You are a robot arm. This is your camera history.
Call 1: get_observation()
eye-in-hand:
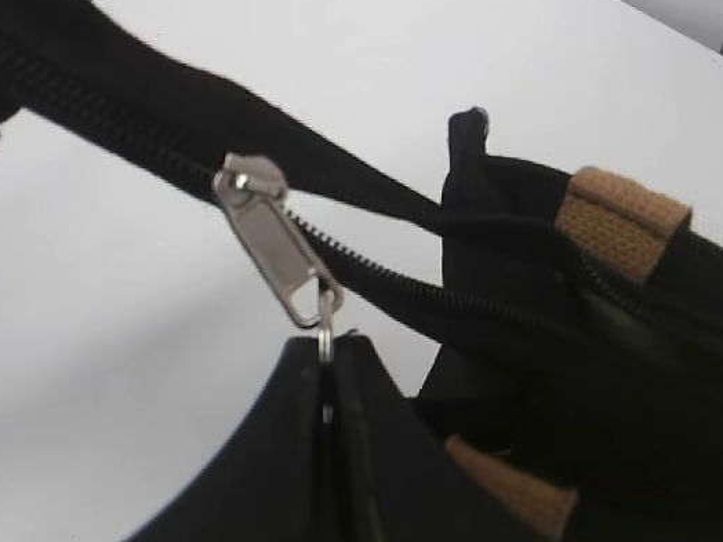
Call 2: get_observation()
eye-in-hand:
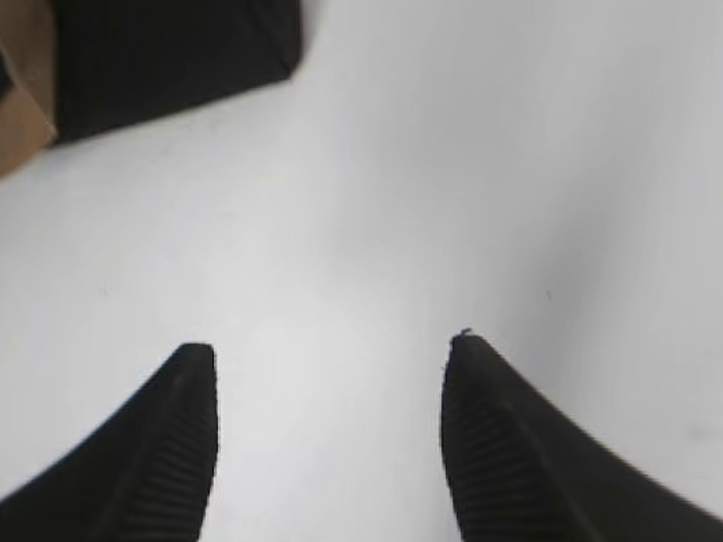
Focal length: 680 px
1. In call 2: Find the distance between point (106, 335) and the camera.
334 mm
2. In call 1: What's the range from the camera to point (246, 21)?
493 mm
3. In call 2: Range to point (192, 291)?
333 mm
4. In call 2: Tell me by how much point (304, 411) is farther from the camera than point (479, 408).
237 mm
